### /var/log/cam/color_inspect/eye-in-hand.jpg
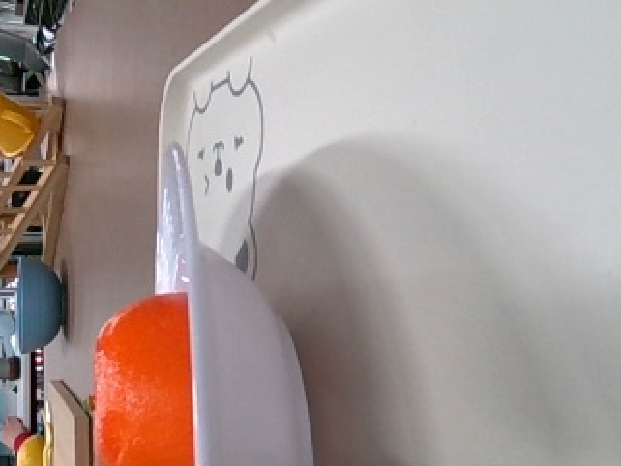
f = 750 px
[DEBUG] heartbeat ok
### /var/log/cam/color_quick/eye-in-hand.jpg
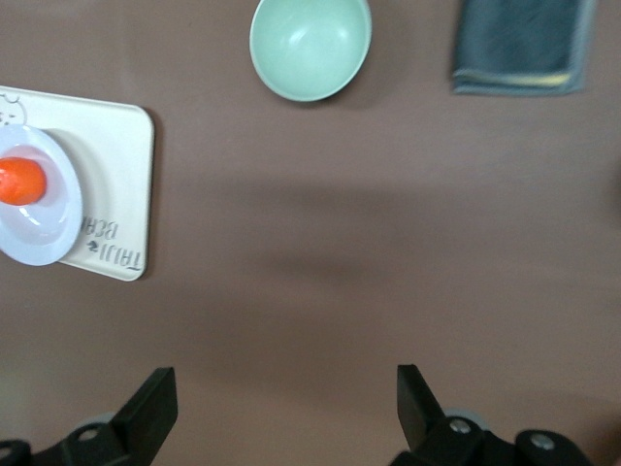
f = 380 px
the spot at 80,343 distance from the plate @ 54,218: 22.1 cm
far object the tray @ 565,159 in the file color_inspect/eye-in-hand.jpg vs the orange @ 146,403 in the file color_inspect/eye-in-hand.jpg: the orange
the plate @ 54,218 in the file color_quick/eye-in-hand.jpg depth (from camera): 61.7 cm
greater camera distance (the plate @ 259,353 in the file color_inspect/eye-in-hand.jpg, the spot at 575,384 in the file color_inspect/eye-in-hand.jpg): the plate @ 259,353 in the file color_inspect/eye-in-hand.jpg
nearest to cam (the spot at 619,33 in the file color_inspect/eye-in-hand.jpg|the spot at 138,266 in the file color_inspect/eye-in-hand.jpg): the spot at 619,33 in the file color_inspect/eye-in-hand.jpg
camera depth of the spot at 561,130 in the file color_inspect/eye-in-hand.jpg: 14.6 cm
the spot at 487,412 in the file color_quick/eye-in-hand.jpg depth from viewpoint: 46.8 cm
